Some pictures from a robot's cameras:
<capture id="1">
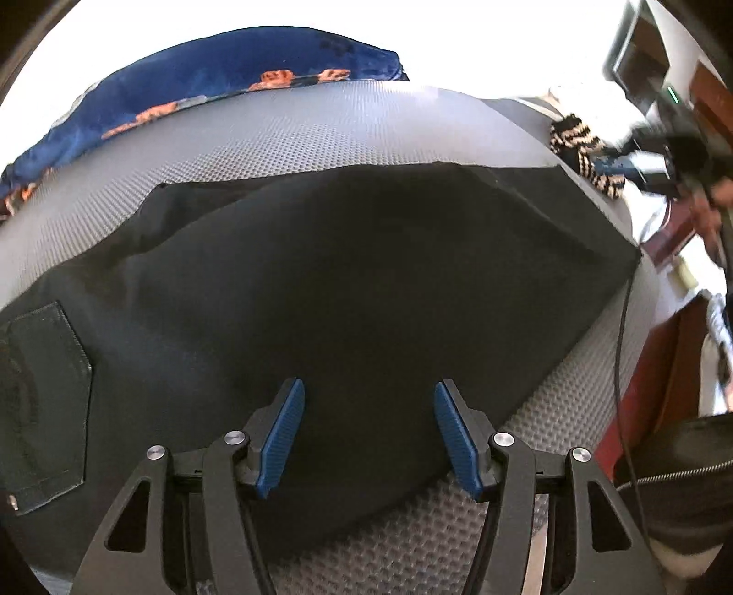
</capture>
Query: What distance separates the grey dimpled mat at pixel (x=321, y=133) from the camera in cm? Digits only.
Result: 25.8
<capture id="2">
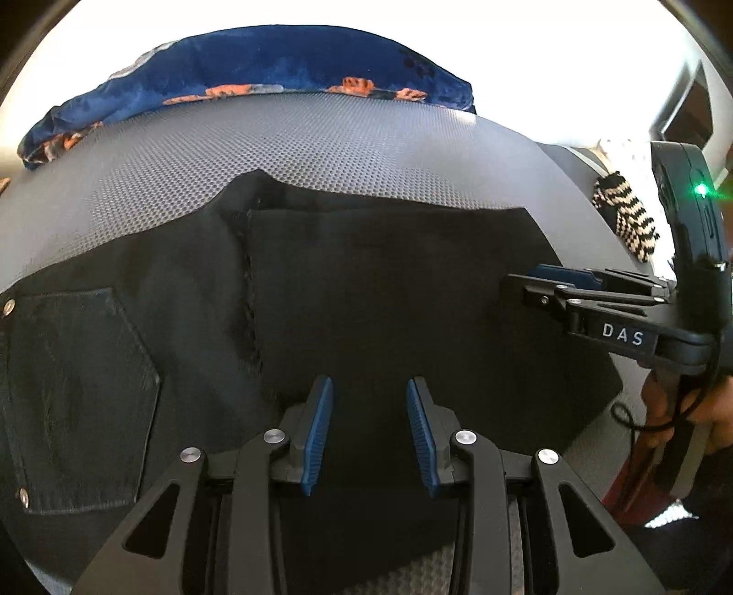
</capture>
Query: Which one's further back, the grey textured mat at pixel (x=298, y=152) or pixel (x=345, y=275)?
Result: grey textured mat at pixel (x=298, y=152)
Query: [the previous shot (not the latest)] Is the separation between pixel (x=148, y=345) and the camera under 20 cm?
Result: Yes
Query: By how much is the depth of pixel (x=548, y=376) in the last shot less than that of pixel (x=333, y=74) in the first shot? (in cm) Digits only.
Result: 18.1
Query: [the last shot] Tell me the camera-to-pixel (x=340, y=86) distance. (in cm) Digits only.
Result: 31.8
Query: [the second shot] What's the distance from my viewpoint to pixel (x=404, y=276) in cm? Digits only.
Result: 17.6
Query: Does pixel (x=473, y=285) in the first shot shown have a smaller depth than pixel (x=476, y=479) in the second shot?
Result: No
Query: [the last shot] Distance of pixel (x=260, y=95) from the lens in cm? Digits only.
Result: 29.1
